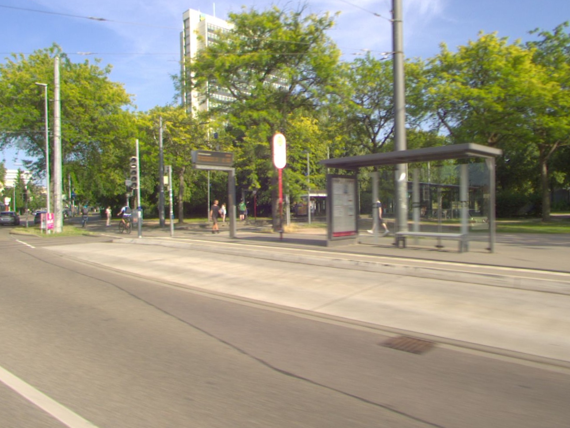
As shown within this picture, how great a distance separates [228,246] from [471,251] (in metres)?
6.82

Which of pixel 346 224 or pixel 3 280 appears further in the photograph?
pixel 346 224

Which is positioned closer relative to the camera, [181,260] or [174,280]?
[174,280]

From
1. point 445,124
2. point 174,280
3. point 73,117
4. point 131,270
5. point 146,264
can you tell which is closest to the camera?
point 174,280

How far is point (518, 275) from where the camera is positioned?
7413 mm

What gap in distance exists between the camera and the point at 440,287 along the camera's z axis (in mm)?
7411

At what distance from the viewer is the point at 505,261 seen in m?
9.29

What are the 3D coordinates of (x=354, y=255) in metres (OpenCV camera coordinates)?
(1.70, 0.97, 10.64)

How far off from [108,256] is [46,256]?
2244 mm

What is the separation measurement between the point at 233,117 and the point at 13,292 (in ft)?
45.5

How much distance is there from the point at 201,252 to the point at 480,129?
70.6 feet

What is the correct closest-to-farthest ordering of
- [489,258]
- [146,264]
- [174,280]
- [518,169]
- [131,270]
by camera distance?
[174,280] → [489,258] → [131,270] → [146,264] → [518,169]

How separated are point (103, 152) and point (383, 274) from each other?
43.1 metres

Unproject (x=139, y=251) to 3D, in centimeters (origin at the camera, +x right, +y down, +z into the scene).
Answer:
(-480, 117, 1435)

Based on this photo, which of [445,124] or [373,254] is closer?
[373,254]

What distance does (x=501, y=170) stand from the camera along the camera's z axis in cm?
4597

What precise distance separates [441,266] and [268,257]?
4.60m

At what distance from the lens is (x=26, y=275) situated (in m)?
10.0

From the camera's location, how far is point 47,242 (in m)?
19.4

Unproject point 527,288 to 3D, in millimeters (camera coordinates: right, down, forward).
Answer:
(3927, 1162, 7008)

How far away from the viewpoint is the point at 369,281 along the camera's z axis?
8.22 meters

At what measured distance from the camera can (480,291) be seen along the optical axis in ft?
23.1

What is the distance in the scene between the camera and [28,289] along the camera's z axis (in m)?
8.33
